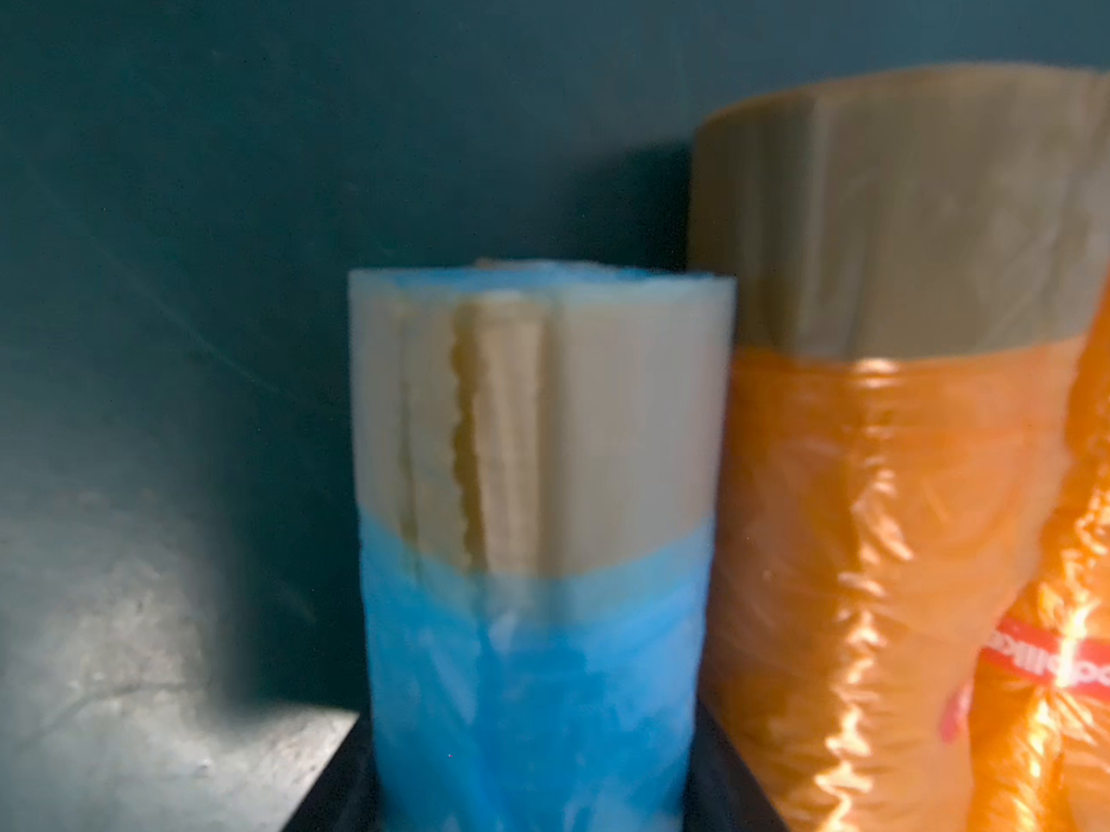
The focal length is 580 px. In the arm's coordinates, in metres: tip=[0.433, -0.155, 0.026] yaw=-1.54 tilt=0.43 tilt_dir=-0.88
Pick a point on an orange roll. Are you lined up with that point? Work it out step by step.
Orange roll: pixel (1089, 645)
Spot straight below the gripper: (505, 659)
Offset right in the image ≈ 0.085 m
Offset up in the image ≈ 0.010 m
Image right, in the arm's axes = (cos(yaw), sin(yaw)) = (cos(-1.54), sin(-1.54)) = (0.031, -1.000)
Image up, in the arm's axes = (-sin(yaw), cos(yaw)) = (1.000, 0.031)
Move = offset right * image right + offset up * image up = 0.085 * (0.031, -1.000) + 0.010 * (1.000, 0.031) = (0.013, -0.085) m
Target = tip + move = (0.433, -0.155) + (0.013, -0.085) = (0.446, -0.240) m
Distance to move = sqrt(0.013^2 + (-0.085)^2) = 0.086 m
Lined up (within 0.02 m)? 0.086 >= 0.02, so no
